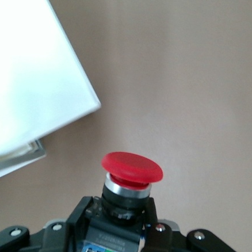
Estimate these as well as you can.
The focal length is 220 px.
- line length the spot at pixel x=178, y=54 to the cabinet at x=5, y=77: 30.2 cm.
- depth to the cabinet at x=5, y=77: 30.3 cm.
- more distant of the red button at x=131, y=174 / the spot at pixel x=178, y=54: The spot at pixel x=178, y=54.
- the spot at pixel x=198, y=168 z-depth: 42.9 cm.
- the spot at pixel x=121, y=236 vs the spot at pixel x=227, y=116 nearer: The spot at pixel x=121, y=236.
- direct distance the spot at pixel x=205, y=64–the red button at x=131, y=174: 36.9 cm.
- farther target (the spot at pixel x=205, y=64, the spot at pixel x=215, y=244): The spot at pixel x=205, y=64.
